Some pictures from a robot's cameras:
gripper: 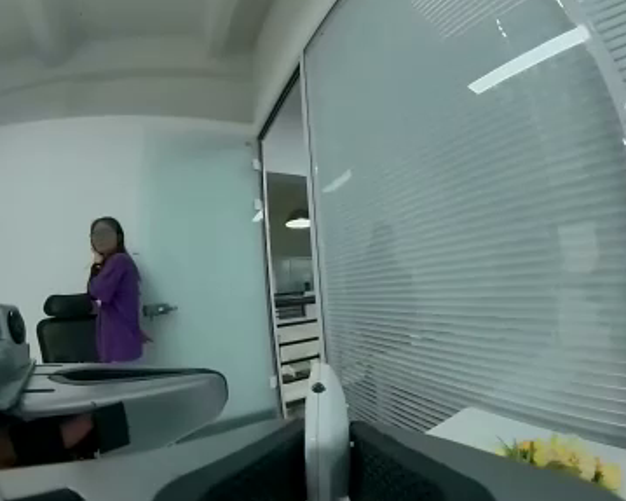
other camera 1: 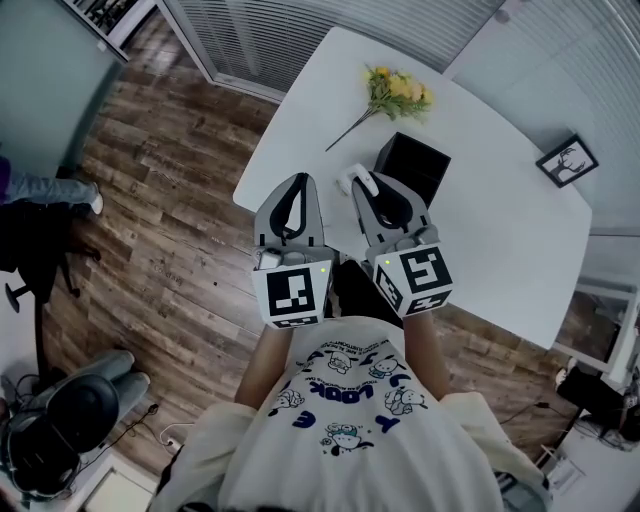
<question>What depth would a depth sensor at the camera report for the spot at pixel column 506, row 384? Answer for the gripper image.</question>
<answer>It's 0.44 meters away.</answer>
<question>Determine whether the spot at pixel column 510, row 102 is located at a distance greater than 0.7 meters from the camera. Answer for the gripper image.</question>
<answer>No.</answer>
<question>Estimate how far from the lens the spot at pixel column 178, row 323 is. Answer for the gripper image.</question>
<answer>The spot at pixel column 178, row 323 sits about 1.77 meters away.</answer>
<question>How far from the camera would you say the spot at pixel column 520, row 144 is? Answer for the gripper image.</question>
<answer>That's 0.44 meters.</answer>
